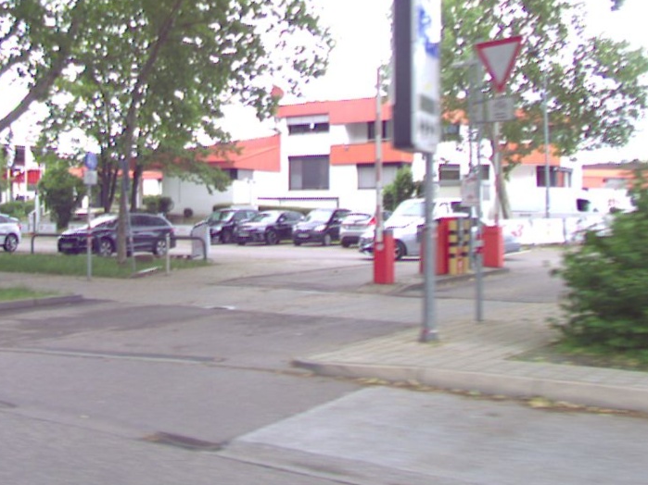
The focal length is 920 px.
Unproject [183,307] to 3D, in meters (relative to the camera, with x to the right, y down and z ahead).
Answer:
(-2.45, 1.11, 15.95)

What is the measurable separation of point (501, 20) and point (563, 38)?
3216 millimetres

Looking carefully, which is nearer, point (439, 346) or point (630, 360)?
point (630, 360)

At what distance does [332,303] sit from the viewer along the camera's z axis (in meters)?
16.8

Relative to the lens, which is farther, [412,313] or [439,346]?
[412,313]

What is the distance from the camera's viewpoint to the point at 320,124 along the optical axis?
57348 mm

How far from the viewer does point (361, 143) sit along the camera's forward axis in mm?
57569

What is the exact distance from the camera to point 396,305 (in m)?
16.6

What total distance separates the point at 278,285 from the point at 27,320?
761 centimetres

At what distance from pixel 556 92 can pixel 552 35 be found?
3.02 meters

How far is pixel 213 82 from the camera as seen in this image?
84.9 ft

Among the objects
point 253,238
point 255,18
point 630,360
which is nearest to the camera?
point 630,360

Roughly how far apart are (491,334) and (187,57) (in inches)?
728

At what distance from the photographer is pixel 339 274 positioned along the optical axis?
23.8 metres

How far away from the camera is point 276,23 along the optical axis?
2416 centimetres

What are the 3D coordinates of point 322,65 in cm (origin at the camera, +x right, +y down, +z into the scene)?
(-9, -453, 2437)

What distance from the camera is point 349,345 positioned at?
442 inches

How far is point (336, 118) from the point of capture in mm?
56499

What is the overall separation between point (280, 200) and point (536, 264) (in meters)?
31.5

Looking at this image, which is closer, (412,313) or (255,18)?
(412,313)

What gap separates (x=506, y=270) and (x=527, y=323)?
11088 millimetres

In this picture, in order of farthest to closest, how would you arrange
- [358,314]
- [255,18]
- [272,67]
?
[272,67] > [255,18] > [358,314]

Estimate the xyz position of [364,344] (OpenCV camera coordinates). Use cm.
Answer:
(41, 109, 1054)
